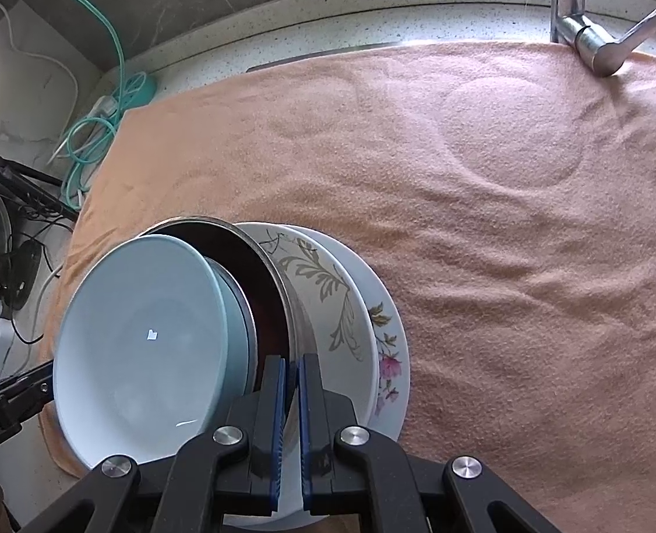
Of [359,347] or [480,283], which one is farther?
[480,283]

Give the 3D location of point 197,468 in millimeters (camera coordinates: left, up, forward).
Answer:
(27, -43, 64)

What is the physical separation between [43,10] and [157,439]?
76.4cm

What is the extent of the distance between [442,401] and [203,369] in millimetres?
135

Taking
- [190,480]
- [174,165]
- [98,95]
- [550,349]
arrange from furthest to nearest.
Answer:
[98,95] → [174,165] → [550,349] → [190,480]

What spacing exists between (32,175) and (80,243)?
0.755 feet

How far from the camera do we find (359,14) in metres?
0.41

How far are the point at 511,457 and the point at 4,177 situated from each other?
2.169 feet

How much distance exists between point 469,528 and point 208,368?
10.9 cm

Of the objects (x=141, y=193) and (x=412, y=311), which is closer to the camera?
(x=412, y=311)

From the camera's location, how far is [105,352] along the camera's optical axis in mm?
150

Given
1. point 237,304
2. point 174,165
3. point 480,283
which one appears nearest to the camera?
point 237,304

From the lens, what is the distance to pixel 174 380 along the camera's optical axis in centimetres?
13.8

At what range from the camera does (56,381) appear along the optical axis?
134 mm

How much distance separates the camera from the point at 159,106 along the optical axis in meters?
0.42

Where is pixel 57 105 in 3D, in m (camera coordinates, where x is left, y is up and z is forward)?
(0.506, 0.315, 0.492)

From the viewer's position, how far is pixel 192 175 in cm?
33.3

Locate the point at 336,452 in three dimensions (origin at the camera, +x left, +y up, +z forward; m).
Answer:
(-0.003, -0.043, 0.076)

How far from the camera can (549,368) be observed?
0.18 metres

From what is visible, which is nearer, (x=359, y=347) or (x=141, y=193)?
(x=359, y=347)

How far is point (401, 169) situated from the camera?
0.825ft

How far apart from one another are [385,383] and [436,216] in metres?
0.11

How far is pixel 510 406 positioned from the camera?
177 mm
